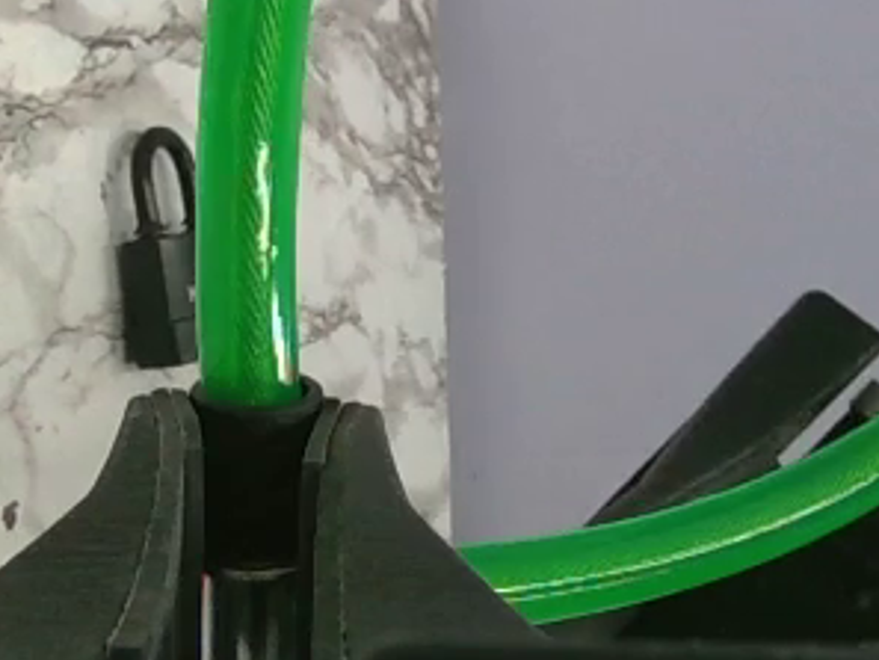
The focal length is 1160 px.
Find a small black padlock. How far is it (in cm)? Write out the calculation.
Position in the image: (158, 261)
Edges: (155, 128), (159, 365)
Span in the image = √((159 - 155)² + (365 - 128)²) = 237 px
Physical span ≈ 8.9 cm
Depth = focal length · physical span / span in the image = 1160 · 8.9 / 237 = 43.6 cm
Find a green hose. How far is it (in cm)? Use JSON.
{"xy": [560, 578], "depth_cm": 16.6}
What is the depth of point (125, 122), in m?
0.440
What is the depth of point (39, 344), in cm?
38.7
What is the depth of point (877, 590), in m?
0.253
